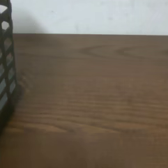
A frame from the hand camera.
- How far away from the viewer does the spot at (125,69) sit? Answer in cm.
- Looks like 46.1 cm.
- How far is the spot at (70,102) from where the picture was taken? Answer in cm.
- The camera is 38.6 cm from the spot at (70,102).
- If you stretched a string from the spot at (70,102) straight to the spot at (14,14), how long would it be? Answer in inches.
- About 13.5 in apart.
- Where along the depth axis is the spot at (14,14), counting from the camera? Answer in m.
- Estimated at 0.603 m.
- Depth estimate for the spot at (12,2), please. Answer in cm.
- Approximately 58.4 cm.
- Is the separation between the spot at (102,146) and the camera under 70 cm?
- yes
